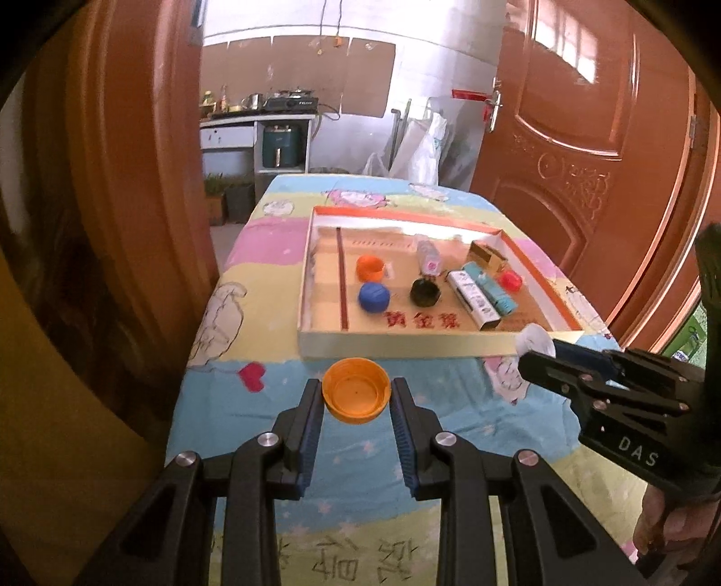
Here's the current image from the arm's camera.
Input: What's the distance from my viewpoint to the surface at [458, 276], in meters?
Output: Roughly 0.294 m.
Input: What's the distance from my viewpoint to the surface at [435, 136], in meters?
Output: Roughly 1.225 m.
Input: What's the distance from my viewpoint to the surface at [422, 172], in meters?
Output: Roughly 1.348 m.
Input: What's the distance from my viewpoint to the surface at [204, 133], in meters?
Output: Roughly 1.183 m.
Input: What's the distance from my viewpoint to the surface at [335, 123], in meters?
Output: Roughly 1.662 m.
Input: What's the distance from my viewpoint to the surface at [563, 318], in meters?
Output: Roughly 0.264 m.
